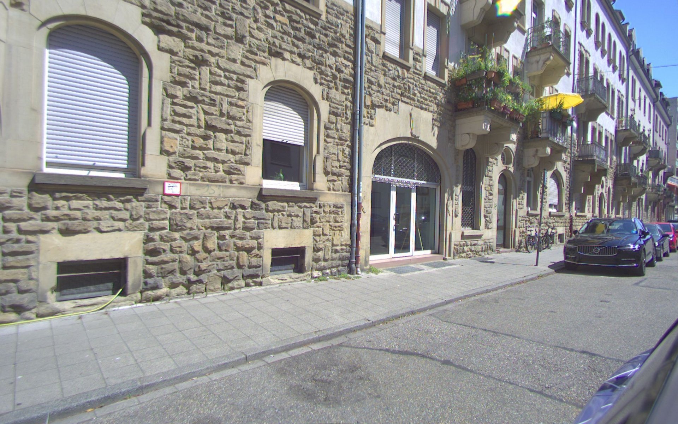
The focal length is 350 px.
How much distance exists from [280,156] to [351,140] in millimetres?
2877

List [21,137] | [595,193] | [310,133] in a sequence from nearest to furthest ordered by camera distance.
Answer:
[21,137]
[310,133]
[595,193]

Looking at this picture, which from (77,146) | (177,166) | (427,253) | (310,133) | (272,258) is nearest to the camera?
(77,146)

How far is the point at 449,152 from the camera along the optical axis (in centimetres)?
1088

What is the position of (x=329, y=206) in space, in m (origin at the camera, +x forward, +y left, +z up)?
(7.60, 0.09, 0.04)

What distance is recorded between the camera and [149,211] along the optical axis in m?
5.22

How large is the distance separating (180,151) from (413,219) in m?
6.84

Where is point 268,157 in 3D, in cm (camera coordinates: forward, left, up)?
(1068, 202, 148)

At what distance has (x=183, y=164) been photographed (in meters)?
5.55

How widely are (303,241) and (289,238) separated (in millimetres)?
333

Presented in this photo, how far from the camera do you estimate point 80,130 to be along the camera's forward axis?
4.88 m

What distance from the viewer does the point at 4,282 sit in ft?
13.8

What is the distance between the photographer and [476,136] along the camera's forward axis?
1092 centimetres

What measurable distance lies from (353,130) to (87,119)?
5.03 m

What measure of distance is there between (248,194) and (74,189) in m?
2.52

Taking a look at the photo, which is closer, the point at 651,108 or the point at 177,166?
the point at 177,166

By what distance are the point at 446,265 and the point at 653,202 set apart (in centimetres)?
4423

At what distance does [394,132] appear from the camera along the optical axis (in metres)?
9.08

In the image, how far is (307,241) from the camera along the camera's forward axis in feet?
23.5

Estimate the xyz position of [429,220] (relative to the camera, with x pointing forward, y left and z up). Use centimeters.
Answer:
(1168, -317, -39)

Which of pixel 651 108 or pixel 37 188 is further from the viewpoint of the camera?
pixel 651 108

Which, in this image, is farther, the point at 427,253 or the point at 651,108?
the point at 651,108

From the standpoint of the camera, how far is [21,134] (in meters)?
4.31
